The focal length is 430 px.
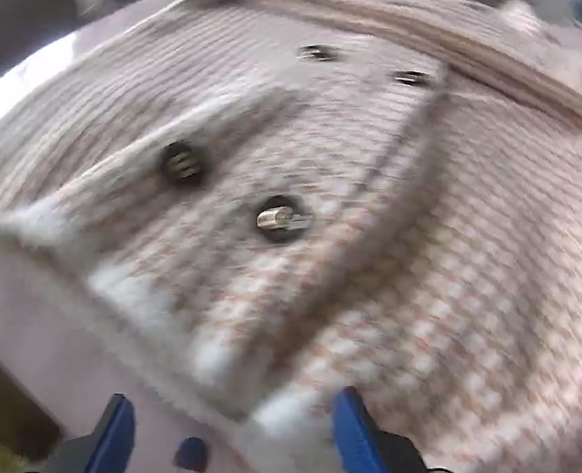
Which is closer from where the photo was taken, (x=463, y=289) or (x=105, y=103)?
(x=463, y=289)

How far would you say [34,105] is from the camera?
0.891 ft

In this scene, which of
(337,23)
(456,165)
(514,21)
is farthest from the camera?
(514,21)

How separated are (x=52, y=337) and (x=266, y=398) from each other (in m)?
0.117

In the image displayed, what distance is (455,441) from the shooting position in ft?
0.475

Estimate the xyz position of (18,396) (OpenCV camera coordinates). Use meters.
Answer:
(-0.136, 0.078, 0.170)

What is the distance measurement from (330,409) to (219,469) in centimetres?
5.3

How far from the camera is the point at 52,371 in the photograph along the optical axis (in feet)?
0.577

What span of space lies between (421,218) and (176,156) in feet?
0.447

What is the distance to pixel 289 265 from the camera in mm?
191

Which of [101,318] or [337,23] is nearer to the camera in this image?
[101,318]

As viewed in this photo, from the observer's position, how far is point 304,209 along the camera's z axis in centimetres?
21.4

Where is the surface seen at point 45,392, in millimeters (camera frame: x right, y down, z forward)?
(-117, 73, 168)

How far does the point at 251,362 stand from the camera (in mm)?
165

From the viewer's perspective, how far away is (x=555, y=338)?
0.179 meters

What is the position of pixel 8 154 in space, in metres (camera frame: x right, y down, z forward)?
(-0.189, -0.063, 0.241)

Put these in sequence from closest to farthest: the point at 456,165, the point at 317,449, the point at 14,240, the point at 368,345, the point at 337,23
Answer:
the point at 317,449 < the point at 368,345 < the point at 14,240 < the point at 456,165 < the point at 337,23

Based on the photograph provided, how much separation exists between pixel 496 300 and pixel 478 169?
0.336ft

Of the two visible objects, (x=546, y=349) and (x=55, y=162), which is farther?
(x=55, y=162)

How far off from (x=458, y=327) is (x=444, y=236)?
0.181 feet

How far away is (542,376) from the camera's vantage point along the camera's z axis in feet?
0.544

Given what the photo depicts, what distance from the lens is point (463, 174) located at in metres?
0.254

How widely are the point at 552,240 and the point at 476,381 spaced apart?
4.62 inches
